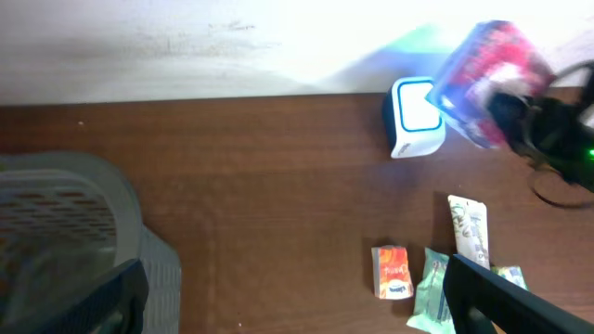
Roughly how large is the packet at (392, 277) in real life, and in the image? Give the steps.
Physical size ≈ 7.8 cm
Endpoints: (390, 246), (394, 299)
Size in pixels = √((394 - 390)² + (299 - 246)²) = 53 px
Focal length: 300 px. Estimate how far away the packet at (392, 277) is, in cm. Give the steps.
Depth = focal length × physical size / size in pixels = 300 × 7.8 / 53 = 44.2 cm
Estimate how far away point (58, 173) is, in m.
0.231
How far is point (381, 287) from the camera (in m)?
0.457
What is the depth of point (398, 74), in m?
0.561
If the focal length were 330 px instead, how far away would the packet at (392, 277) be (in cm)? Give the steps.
Depth = focal length × physical size / size in pixels = 330 × 7.8 / 53 = 48.6 cm
